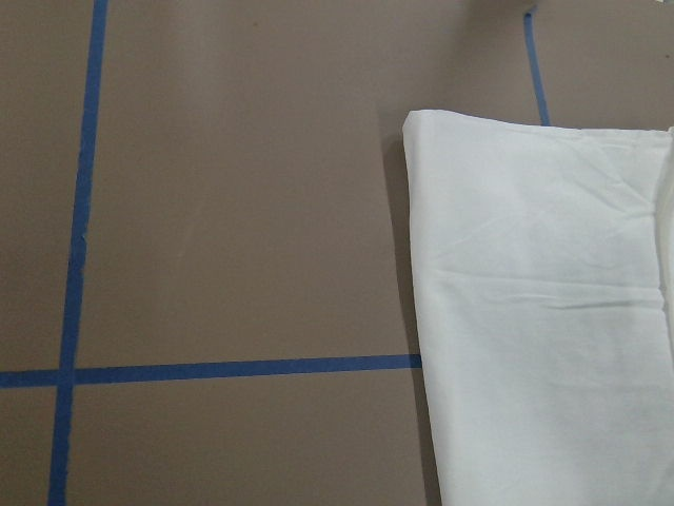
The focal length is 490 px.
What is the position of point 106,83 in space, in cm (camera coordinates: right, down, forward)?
(-17.1, -12.7, 36.2)

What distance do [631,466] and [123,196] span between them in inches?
17.18

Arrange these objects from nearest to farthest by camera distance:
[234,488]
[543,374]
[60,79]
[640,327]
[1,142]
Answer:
[234,488], [1,142], [60,79], [543,374], [640,327]

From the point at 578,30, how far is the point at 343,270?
1.262 ft

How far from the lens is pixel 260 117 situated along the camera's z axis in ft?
1.274

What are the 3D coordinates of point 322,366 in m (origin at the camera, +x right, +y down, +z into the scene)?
(-0.010, 0.078, 0.346)

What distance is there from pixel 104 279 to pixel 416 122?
0.875 ft

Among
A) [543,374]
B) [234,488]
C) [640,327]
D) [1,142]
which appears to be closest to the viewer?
[234,488]

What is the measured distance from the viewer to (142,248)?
1.103 feet

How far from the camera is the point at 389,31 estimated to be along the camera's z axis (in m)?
0.449

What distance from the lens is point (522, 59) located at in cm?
48.4

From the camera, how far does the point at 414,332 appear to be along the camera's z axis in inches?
14.68

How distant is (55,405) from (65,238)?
0.106 metres

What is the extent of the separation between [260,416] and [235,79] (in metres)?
0.258

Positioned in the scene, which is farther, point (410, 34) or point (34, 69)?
point (410, 34)

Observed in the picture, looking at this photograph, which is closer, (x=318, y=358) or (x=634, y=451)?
(x=318, y=358)

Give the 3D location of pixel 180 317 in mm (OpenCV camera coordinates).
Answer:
(-106, 42, 330)

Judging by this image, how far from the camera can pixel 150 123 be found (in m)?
0.363

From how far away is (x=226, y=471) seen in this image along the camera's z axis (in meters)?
0.311

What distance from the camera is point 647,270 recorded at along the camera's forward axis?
451mm

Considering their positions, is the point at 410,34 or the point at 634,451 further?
the point at 410,34

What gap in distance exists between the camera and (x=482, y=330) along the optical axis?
384 mm

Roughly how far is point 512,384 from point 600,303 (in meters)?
0.121
